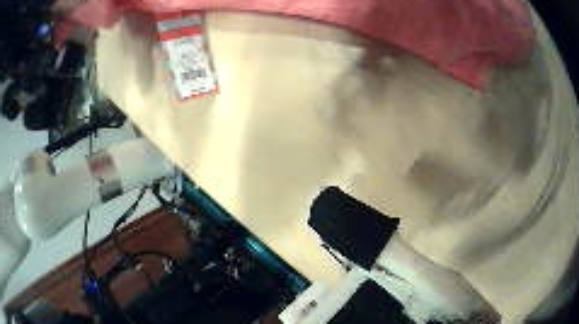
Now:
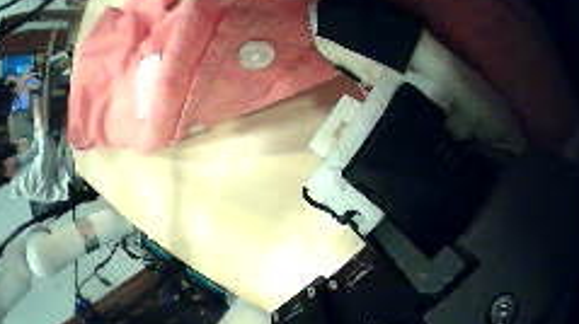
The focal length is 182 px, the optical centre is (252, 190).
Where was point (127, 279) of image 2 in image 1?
[148, 212]
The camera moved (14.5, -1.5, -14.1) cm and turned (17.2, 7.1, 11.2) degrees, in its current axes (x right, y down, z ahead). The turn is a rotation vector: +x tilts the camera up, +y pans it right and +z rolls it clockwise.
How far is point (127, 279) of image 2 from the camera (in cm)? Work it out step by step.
Match in image 1: (148, 212)
Lens distortion: too large to triangulate
Estimated depth ≈ 140.2 cm
